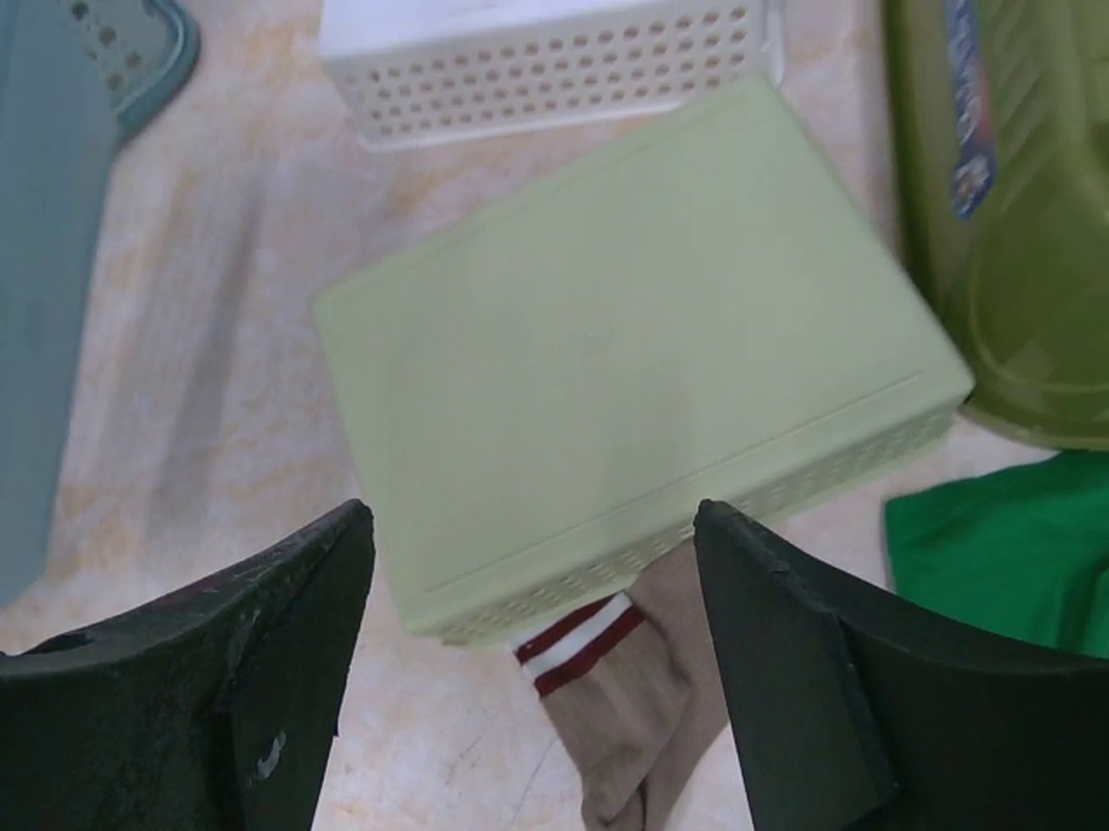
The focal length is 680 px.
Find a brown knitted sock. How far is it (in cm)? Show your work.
Position in the image: (626, 676)
Endpoints: (604, 601), (681, 790)
Size in the image = √((681 − 604)² + (790 − 601)²) = 204 px
Actual size ≈ 9.8 cm
Distance = focal length × actual size ÷ size in the image = 680 × 9.8 ÷ 204 = 32.7 cm
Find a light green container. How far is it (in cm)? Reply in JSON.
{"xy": [1007, 182], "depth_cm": 26.3}
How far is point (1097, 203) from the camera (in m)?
0.22
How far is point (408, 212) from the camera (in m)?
0.47
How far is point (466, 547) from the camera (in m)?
0.30
